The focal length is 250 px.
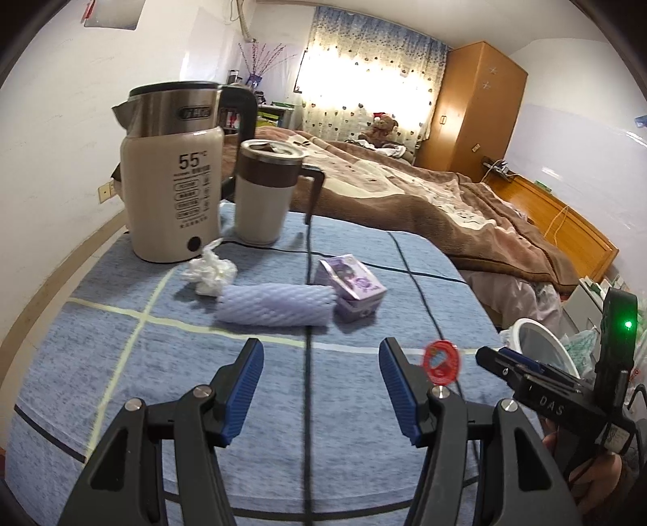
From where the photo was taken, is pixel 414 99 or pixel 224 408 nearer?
pixel 224 408

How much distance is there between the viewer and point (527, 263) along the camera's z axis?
2.358 ft

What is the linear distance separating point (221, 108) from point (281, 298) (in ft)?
0.848

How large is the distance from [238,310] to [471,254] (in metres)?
0.655

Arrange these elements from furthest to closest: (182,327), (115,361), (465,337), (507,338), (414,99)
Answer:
(414,99) → (507,338) → (465,337) → (182,327) → (115,361)

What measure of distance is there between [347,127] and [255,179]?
2519 millimetres

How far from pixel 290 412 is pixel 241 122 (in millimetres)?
371

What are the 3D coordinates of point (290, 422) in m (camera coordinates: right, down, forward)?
(-0.022, 0.110, 0.167)

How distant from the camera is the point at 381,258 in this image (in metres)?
0.388

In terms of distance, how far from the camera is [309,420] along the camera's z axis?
0.171 metres

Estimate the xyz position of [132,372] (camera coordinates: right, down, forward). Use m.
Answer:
(-0.157, 0.079, 0.154)

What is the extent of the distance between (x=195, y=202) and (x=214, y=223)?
0.172 feet

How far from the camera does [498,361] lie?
6.19 inches

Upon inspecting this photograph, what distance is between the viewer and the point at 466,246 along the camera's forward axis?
24.74 inches

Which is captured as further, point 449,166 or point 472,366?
point 449,166

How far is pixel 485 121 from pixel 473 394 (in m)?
2.326

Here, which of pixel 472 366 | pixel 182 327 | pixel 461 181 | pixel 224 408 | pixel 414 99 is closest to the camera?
pixel 224 408

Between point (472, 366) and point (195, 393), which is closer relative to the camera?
point (195, 393)

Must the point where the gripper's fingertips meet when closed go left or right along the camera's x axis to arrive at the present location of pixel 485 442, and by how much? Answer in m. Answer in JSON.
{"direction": "right", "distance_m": 0.057}

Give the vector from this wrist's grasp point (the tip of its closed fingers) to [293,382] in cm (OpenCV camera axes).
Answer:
(-2.2, 5.2, 6.5)

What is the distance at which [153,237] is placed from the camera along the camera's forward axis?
24.8 centimetres

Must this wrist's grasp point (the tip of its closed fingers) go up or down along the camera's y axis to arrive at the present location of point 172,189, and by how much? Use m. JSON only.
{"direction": "up", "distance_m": 0.131}

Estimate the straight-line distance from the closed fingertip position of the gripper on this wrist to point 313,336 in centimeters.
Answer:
10.9

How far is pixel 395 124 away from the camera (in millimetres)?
2151

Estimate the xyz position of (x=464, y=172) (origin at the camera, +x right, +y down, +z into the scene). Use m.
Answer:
(1.273, -0.930, 1.773)

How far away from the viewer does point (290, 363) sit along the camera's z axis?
0.683 ft

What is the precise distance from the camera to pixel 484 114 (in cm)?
143.4
